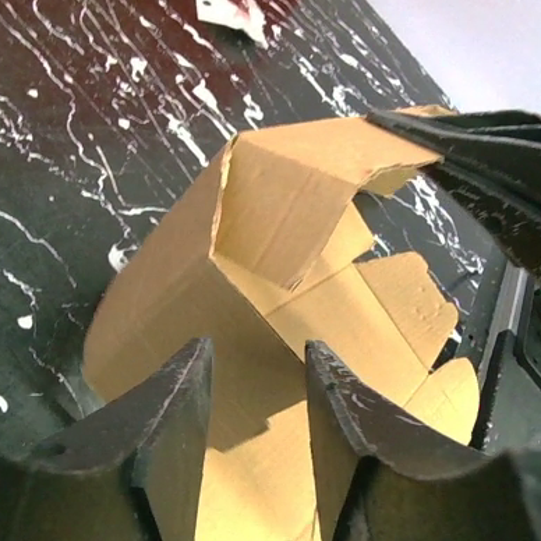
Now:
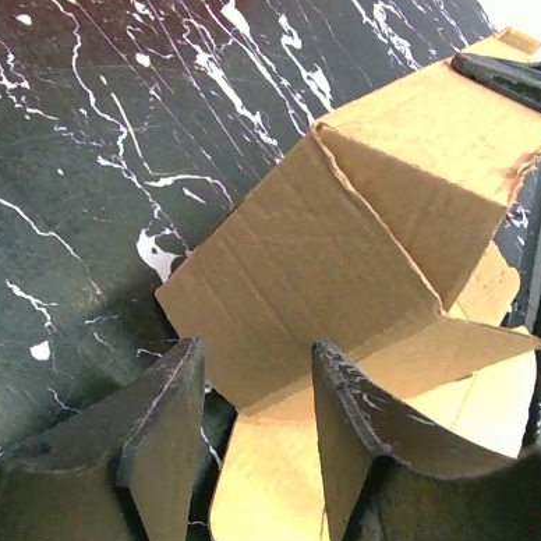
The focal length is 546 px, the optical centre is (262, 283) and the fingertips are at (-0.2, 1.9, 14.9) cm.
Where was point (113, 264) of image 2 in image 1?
[88, 266]
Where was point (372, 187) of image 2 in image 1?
[266, 177]
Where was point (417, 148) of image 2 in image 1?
[305, 153]
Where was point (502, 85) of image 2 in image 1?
[400, 130]
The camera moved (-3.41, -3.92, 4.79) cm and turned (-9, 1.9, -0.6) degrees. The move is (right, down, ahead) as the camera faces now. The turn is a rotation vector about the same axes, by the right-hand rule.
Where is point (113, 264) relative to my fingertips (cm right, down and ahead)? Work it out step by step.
In image 1: (88, 266)
Lens distortion: small
Without the rotation = (88, 266) rotated by (9, -1.9, 0.6) degrees = (65, 176)
Parallax in y = 176 - 264 = -88 px
Pixels from centre = 176 - 283 = -107 px
Depth = (focal length * move down - pixels from centre * move ahead) / parallax = (546 * (-3.92) - (-107) * 4.79) / (-88) = (-2140.32 - (-512.53)) / (-88) = -1627.79 / (-88) = 18.5 cm
Right of the camera = (x - centre x) * depth / focal length = (113 - 262) * 18.5 / 546 = -5.0 cm
Down from the camera = (y - centre y) * depth / focal length = (264 - 283) * 18.5 / 546 = -0.6 cm
Offset = (right, down, depth) - fingertips = (-5.0, -0.6, 18.5) - (-0.2, 1.9, 14.9) = (-4.8, -2.5, 3.6) cm
Is that point where the fingertips would close? no
